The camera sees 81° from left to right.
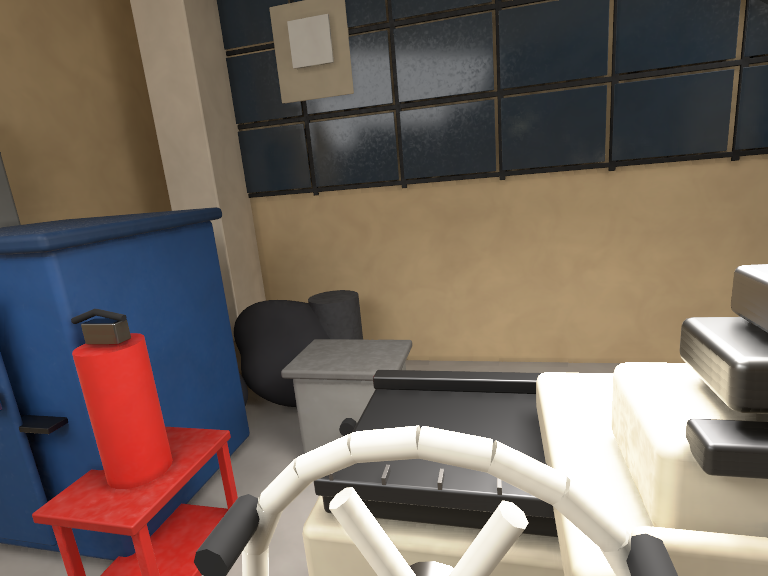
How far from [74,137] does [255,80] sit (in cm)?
157.4

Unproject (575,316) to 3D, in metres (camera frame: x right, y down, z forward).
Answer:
(1.726, 0.257, 4.054)

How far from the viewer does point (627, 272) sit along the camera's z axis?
385.7 centimetres

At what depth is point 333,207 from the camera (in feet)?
14.194

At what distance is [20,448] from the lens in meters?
2.103

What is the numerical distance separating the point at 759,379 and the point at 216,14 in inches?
186.49

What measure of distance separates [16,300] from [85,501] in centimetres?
94.2

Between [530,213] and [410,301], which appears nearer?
[530,213]

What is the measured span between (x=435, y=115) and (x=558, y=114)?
0.999 metres

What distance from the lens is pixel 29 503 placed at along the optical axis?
7.185 ft

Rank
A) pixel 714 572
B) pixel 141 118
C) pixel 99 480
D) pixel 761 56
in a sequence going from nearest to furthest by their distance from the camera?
pixel 714 572, pixel 99 480, pixel 761 56, pixel 141 118

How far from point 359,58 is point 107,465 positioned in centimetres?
351.0

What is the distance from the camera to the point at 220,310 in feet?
10.085

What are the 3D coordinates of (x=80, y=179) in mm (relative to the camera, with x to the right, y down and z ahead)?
(-2449, -875, 3628)

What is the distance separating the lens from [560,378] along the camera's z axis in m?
1.286

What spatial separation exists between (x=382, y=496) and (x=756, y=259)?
3998 millimetres

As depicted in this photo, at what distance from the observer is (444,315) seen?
434.1 centimetres

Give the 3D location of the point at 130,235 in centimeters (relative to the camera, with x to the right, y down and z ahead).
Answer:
(-129.3, -26.8, 229.4)

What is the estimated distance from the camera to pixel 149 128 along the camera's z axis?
4366 mm

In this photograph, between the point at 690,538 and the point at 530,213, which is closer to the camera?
the point at 690,538

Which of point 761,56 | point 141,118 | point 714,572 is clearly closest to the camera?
point 714,572

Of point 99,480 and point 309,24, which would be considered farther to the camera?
point 309,24

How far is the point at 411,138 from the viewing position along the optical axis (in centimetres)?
396.0
